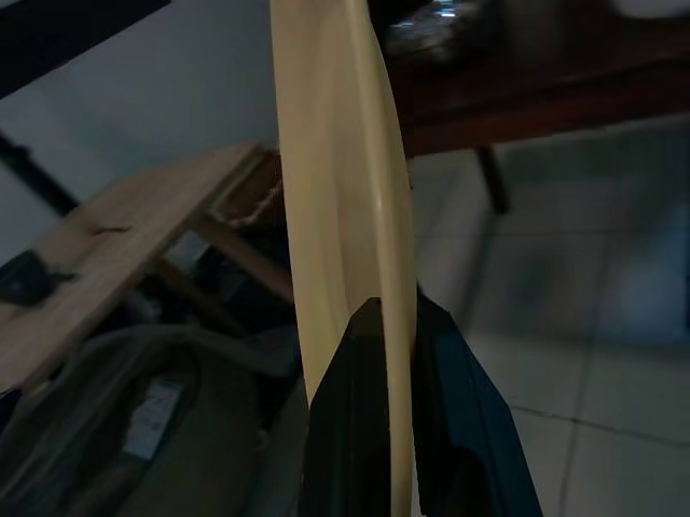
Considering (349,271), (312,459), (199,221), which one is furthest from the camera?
(199,221)

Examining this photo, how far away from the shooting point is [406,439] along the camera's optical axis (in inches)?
2.62

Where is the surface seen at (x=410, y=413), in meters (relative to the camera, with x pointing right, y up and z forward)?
(0.010, -0.025, 0.068)

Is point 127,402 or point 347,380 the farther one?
point 127,402

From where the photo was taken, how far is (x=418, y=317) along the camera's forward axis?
8.0cm

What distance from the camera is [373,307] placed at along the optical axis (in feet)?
0.28

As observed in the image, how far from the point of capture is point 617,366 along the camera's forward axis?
2.870 feet

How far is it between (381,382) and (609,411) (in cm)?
94.9

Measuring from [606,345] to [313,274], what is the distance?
0.92 meters

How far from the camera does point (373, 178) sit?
7.0 cm

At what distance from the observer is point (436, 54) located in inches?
23.70

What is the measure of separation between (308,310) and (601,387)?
2.900ft

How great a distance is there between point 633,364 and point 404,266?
99.6cm

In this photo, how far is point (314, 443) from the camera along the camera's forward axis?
0.06 metres

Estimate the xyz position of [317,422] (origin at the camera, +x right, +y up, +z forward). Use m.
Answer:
(-0.004, -0.026, 0.066)

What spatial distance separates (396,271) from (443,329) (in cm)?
1.7

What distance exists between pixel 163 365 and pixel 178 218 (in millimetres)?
346

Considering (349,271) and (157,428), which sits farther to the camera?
(157,428)

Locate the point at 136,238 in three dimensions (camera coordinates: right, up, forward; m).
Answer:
(-0.356, 0.025, 0.742)

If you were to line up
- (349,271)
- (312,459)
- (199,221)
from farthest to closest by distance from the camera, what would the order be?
(199,221), (349,271), (312,459)

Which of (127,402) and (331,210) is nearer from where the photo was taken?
(331,210)

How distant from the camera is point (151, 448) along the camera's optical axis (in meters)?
0.80

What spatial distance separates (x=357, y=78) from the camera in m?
0.07
